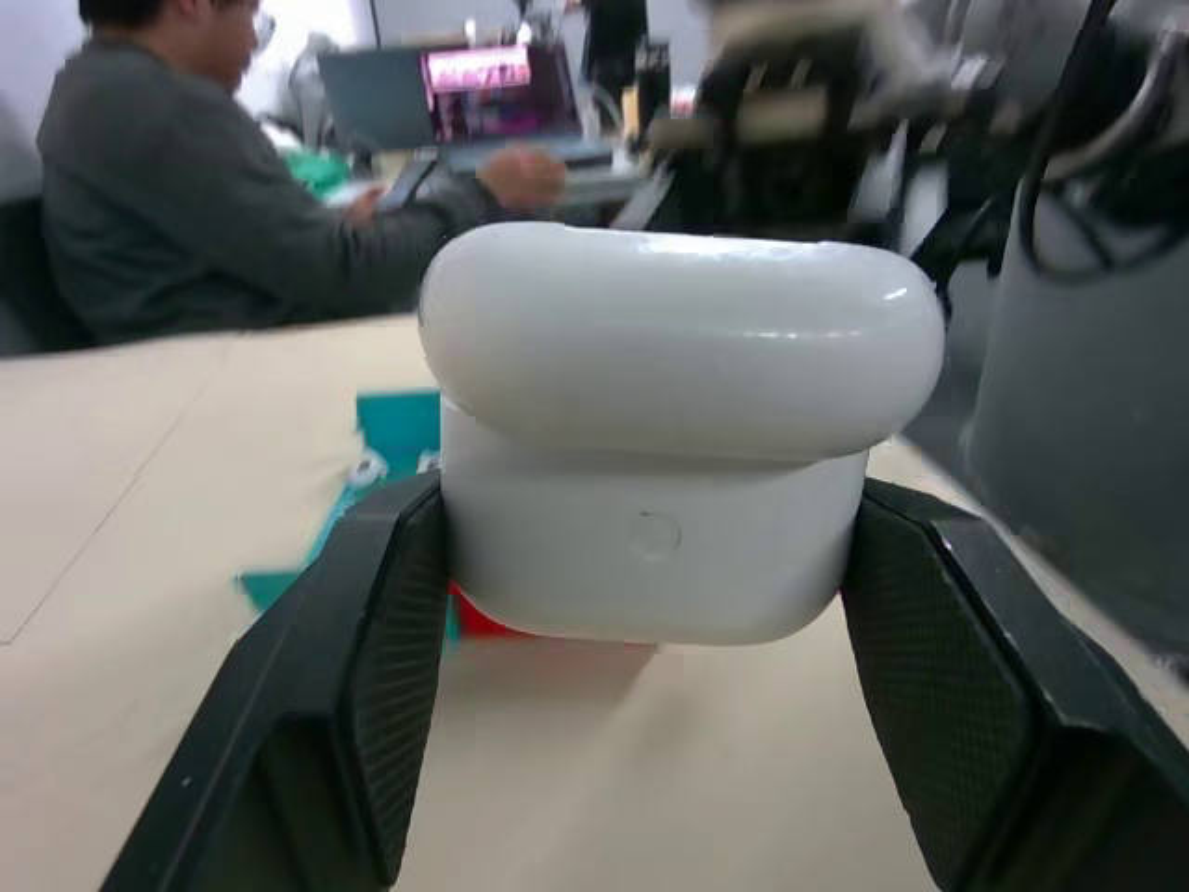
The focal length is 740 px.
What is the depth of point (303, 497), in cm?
40.5
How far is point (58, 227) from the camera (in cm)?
85.0
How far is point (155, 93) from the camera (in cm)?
82.8
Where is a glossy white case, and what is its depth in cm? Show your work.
Location: (679, 439)
Edge pixels: (442, 422), (868, 453)
Apparent size = sqrt((868 - 442)^2 + (453 - 422)^2) = 427 px
Real size ≈ 4.8 cm
Depth = focal length * real size / apparent size = 740 * 4.8 / 427 = 8.3 cm
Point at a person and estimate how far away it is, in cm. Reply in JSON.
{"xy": [186, 177], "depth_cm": 83.0}
